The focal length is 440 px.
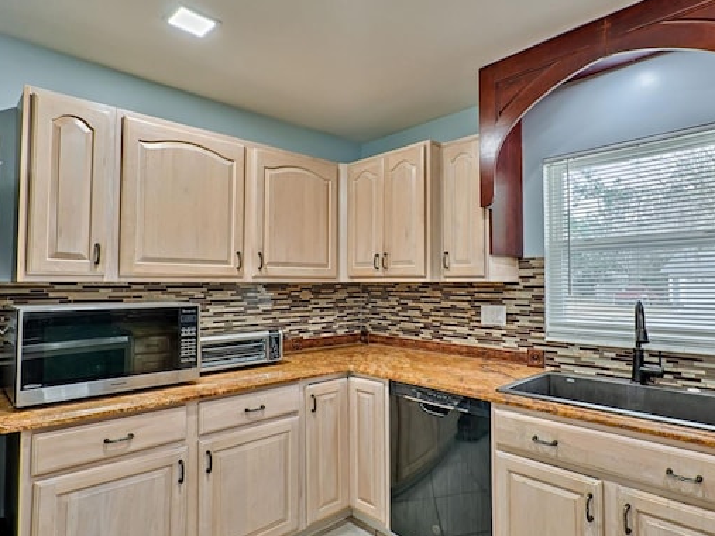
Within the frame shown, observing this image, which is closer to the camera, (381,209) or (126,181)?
(126,181)

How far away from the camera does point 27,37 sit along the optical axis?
78.2 inches

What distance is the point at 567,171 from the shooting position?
2.27 metres

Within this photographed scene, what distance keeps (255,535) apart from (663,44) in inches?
103

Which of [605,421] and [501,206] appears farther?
[501,206]

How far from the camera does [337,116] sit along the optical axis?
112 inches

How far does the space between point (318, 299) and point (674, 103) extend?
2231 mm

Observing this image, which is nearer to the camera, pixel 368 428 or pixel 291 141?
pixel 368 428

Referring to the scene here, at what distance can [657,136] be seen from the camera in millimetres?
1938

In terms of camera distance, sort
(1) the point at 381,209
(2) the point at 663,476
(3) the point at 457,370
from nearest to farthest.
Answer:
(2) the point at 663,476, (3) the point at 457,370, (1) the point at 381,209

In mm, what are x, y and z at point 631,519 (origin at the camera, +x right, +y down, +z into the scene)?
(892, 820, 1407)

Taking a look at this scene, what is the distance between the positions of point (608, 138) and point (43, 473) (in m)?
2.68

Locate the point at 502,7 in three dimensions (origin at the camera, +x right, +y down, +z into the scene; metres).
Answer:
(0.56, -1.01, 1.73)

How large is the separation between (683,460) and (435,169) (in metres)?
1.71

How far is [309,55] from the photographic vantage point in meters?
2.10

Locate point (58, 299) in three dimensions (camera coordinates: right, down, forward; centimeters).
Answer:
(-136, 15, 206)

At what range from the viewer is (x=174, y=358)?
77.5 inches

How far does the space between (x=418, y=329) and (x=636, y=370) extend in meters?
1.35

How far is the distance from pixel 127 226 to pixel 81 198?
204 millimetres

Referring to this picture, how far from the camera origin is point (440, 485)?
1.97 metres

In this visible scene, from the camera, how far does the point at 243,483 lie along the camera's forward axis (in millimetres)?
2001

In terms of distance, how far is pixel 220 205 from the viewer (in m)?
2.29

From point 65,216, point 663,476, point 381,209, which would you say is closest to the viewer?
point 663,476
